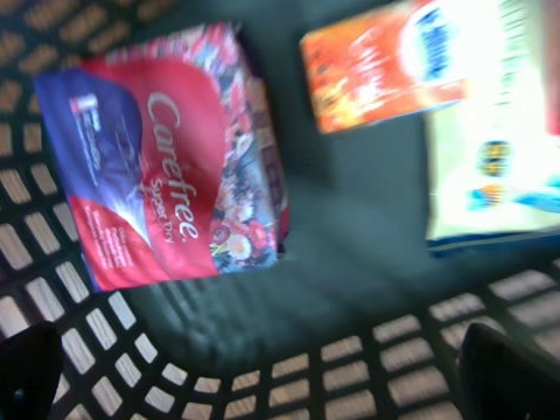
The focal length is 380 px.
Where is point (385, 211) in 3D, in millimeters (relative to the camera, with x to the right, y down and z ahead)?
(67, 1, 246)

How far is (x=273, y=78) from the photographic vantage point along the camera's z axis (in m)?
0.234

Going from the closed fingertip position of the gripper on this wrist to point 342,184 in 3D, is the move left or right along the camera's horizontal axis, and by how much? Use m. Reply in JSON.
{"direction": "right", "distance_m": 0.047}

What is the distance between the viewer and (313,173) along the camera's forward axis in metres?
0.245

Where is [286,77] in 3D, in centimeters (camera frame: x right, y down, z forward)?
(0.4, -8.1, 23.3)

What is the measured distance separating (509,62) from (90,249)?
0.801 feet

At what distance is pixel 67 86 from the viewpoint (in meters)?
0.192

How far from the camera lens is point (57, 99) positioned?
194 millimetres

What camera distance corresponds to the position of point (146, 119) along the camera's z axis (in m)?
0.189

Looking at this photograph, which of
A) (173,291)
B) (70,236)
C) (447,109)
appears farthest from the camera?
(173,291)

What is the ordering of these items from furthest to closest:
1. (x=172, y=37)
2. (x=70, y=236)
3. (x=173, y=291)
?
1. (x=173, y=291)
2. (x=70, y=236)
3. (x=172, y=37)

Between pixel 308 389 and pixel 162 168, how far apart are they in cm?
15.3

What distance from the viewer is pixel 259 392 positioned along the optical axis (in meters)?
0.242

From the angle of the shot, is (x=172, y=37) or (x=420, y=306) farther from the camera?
(x=420, y=306)

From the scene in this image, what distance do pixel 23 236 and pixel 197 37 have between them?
15.1 cm

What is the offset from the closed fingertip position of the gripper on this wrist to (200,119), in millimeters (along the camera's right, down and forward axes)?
(-33, -79, 94)

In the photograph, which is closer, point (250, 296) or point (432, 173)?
point (432, 173)

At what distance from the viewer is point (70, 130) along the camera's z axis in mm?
196

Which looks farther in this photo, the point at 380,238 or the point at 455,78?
the point at 380,238

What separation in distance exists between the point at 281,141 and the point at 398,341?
140mm

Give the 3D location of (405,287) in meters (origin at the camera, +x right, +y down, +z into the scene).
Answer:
(0.082, 0.051, 0.254)

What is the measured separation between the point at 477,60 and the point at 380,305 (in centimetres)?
15.6

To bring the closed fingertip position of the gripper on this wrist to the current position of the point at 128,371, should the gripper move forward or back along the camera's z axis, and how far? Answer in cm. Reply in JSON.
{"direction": "back", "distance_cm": 1.9}

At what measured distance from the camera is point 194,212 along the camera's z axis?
19.9 cm

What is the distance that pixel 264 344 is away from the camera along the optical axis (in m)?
0.275

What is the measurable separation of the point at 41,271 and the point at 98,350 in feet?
0.199

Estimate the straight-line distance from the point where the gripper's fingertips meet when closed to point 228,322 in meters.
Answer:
0.191
